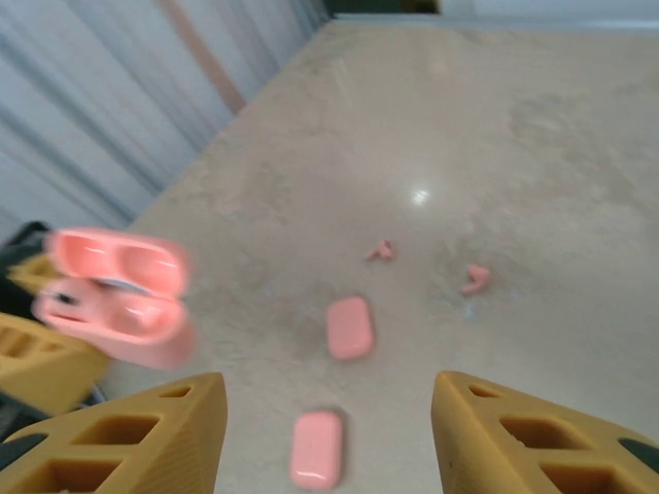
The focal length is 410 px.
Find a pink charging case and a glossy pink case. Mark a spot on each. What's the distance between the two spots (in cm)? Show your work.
Pink charging case: at (145, 329), depth ≈ 14.8 cm
Glossy pink case: at (316, 455), depth ≈ 33.0 cm
Offset across the image ≈ 15.3 cm
Depth offset = 33.0 − 14.8 = 18.2 cm
Distance = √(offset across the image² + depth offset²) = √(15.3² + 18.2²) = 23.8 cm
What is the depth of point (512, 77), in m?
0.510
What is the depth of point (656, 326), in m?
0.303
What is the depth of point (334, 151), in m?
0.567
